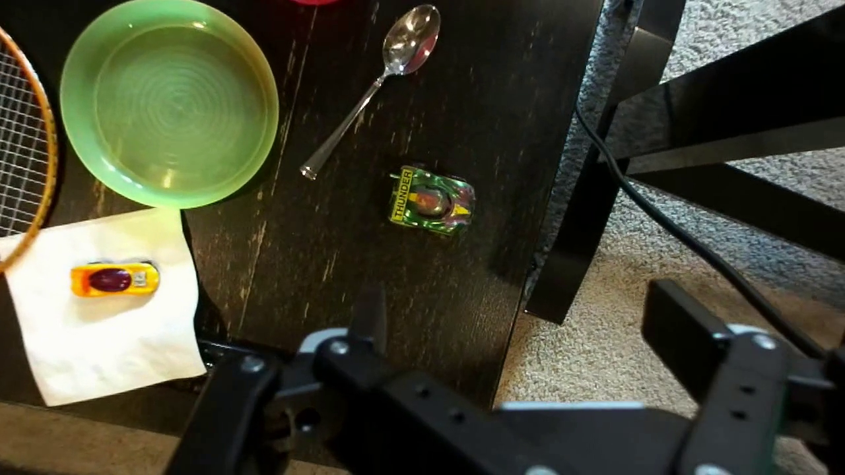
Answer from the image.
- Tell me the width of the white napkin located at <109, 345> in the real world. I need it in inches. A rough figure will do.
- 7 in.
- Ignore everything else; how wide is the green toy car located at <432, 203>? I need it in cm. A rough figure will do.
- 5 cm.
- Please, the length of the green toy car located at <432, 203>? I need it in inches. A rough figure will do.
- 3 in.
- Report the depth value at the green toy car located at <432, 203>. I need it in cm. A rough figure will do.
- 43 cm.
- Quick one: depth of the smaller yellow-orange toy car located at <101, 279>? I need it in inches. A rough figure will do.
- 17 in.
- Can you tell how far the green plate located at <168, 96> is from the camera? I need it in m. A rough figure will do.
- 0.46 m.
